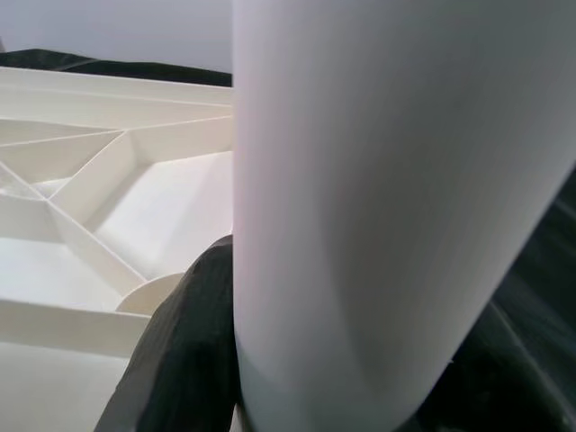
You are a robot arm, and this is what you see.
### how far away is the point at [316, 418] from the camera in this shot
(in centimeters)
6cm.

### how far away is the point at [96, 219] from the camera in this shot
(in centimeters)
24cm.

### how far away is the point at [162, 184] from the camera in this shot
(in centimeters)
28cm.

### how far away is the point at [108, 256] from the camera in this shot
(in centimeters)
19cm.

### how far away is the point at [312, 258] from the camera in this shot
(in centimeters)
5cm.

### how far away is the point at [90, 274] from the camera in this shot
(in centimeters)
20cm.

